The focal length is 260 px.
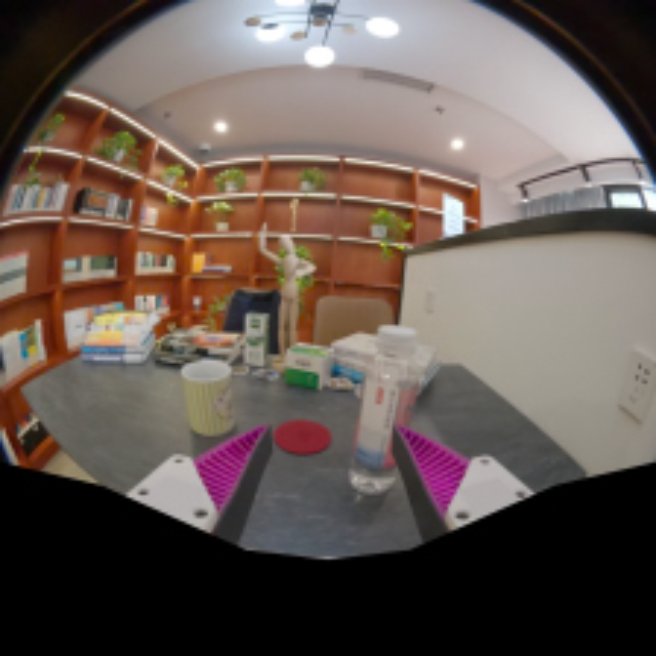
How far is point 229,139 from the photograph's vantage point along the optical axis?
1.945 m

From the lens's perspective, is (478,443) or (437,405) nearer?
(478,443)

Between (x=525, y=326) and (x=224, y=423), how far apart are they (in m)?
0.624

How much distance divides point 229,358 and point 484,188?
2.980 meters

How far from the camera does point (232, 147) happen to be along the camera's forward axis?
2142 millimetres

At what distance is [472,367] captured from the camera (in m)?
0.680

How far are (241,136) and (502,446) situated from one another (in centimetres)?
291.8

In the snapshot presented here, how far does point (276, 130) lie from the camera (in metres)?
1.891

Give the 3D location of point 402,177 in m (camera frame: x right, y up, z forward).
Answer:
(0.803, 1.643, 2.386)

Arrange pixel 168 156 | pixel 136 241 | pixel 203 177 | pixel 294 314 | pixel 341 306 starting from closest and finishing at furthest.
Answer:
pixel 294 314 → pixel 341 306 → pixel 136 241 → pixel 168 156 → pixel 203 177

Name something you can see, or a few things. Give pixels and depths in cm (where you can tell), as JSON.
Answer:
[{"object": "red disc", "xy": [303, 437], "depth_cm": 35.6}, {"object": "bottle run wooden bookshelves", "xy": [89, 235]}, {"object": "grey table", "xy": [118, 411]}, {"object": "clear plastic bottle", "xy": [382, 405]}, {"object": "pale cup", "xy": [206, 393], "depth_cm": 31.1}]

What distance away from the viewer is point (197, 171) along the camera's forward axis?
217.0cm

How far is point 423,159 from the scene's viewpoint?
7.223 ft

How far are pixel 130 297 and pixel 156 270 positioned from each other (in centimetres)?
58.2

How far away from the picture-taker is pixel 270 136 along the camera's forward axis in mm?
1990

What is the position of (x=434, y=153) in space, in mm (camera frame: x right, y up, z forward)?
(1097, 1801, 2035)

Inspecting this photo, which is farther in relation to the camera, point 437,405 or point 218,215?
point 218,215

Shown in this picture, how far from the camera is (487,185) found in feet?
6.985
